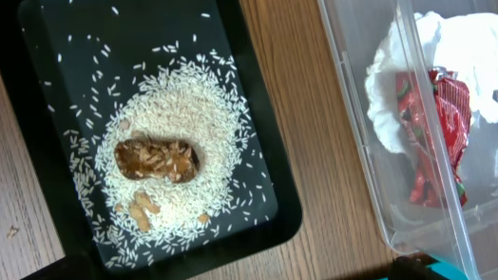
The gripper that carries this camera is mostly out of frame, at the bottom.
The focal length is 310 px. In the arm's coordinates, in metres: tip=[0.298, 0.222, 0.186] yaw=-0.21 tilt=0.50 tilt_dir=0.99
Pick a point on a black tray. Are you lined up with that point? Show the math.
Black tray: at (9, 7)
Where the gripper would land: (199, 198)
Error right in the picture: about -0.155 m
Error up in the picture: about 0.157 m
Picture right, in the arm's axes = (cos(yaw), sin(yaw)) = (cos(-0.21), sin(-0.21)) = (0.978, -0.208)
Picture up, in the arm's axes = (-sin(yaw), cos(yaw)) = (0.208, 0.978)
Move = error right * picture right + error up * picture up = -0.155 * (0.978, -0.208) + 0.157 * (0.208, 0.978) = (-0.119, 0.186) m
New position = tip + move = (0.298, 0.222) + (-0.119, 0.186) = (0.179, 0.408) m
Distance to move = sqrt((-0.119)^2 + 0.186^2) = 0.221 m
Lined up (within 0.02 m)? 0.221 >= 0.02, so no
